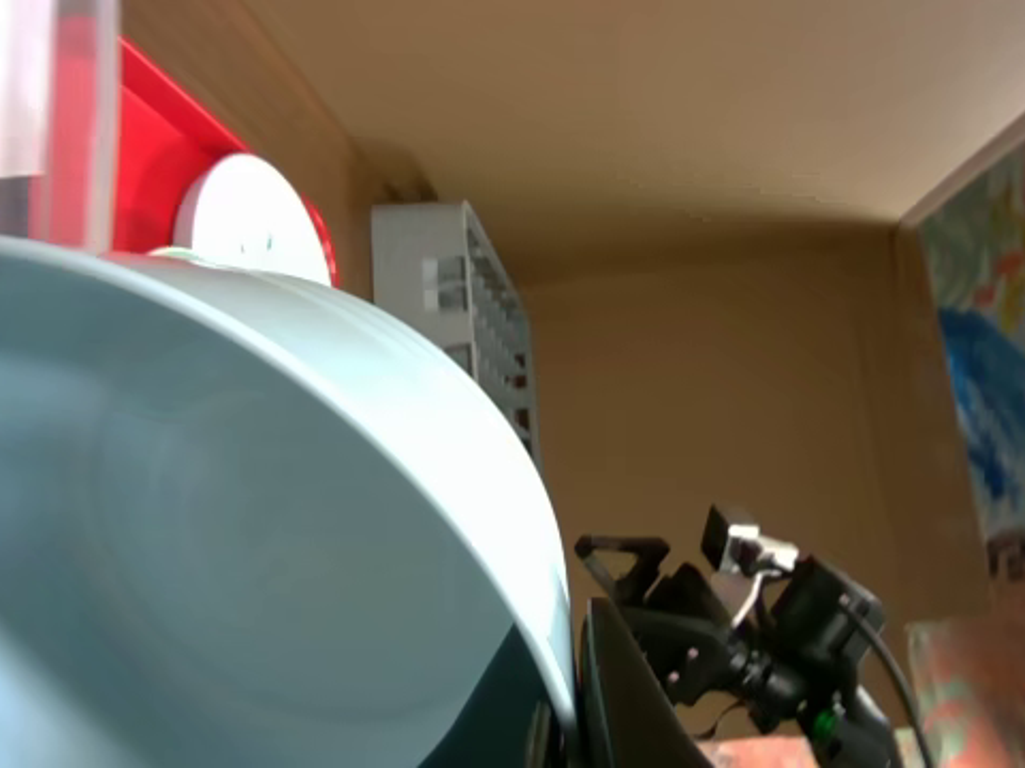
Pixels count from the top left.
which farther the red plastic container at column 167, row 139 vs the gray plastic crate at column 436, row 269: the gray plastic crate
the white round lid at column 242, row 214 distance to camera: 17.3 in
